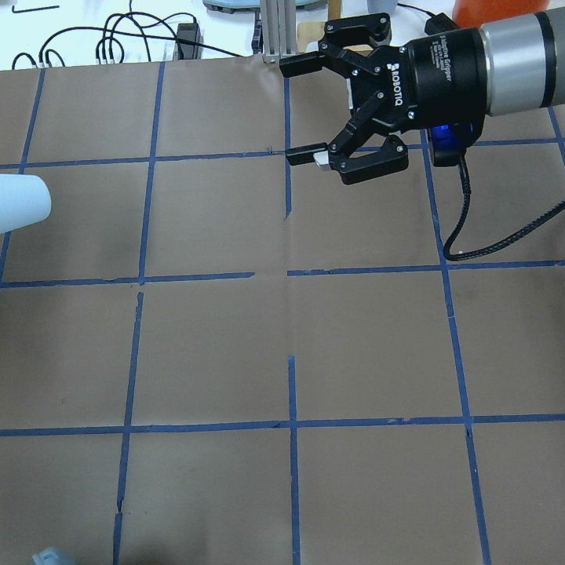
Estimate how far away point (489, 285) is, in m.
0.861
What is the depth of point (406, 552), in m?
0.711
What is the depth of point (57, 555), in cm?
54.5
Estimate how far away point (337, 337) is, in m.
0.833
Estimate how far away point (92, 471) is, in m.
0.773
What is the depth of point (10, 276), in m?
0.906
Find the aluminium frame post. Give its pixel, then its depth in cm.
(278, 17), 97.3 cm
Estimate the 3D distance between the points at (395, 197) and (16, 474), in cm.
72.3
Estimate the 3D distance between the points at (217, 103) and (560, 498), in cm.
85.2
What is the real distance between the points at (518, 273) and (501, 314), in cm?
7.9
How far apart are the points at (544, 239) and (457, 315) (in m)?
0.200
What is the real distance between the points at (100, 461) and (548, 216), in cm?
80.5
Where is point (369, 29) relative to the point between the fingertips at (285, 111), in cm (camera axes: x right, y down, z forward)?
7.5, -6.8, -1.7
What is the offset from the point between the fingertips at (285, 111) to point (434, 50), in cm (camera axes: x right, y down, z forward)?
11.8, -2.9, -6.5
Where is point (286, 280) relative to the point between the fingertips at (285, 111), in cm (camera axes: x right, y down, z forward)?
0.7, 15.4, 37.3
